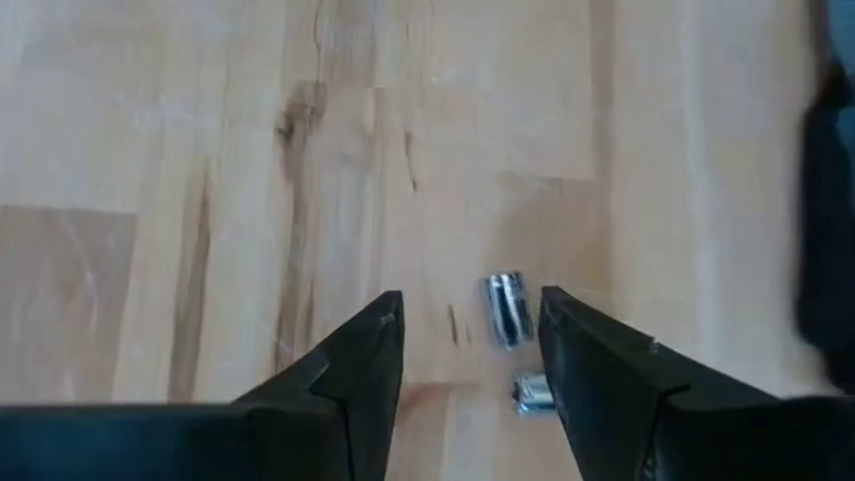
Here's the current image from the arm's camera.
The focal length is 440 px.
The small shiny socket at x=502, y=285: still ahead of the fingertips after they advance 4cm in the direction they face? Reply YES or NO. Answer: YES
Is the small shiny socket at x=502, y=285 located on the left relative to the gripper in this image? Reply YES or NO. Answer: NO
